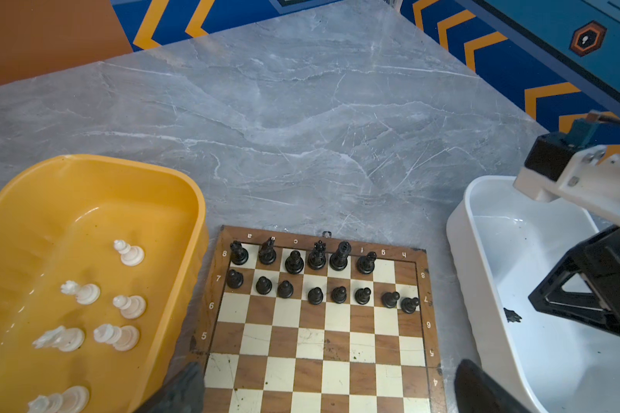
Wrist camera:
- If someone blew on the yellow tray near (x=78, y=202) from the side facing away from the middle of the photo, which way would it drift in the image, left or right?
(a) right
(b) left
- a
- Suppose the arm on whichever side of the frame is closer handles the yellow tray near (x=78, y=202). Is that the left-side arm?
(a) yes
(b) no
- a
